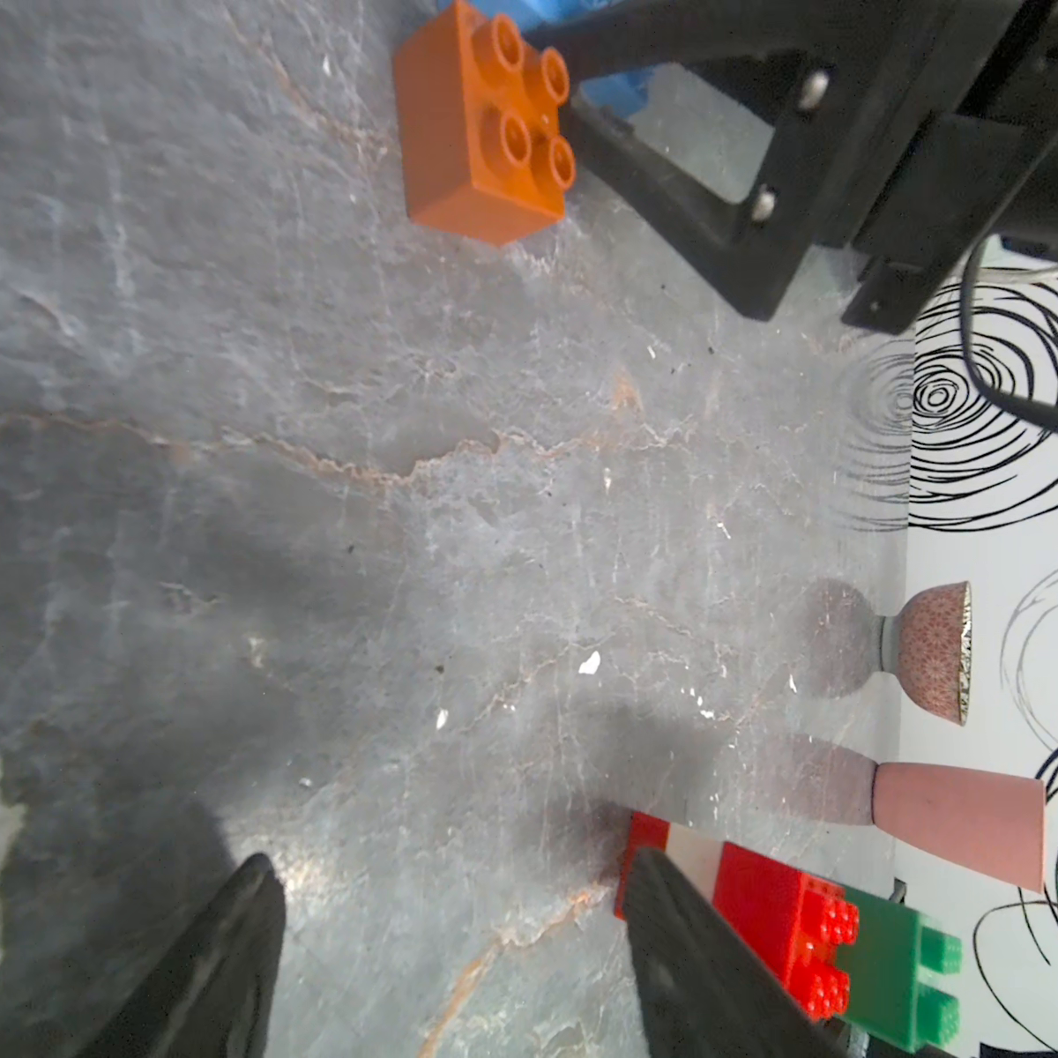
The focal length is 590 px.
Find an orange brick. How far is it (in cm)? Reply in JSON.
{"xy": [489, 160], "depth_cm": 11.6}
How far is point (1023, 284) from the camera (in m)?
0.66
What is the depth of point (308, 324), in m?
0.11
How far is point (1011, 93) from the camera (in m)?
0.10
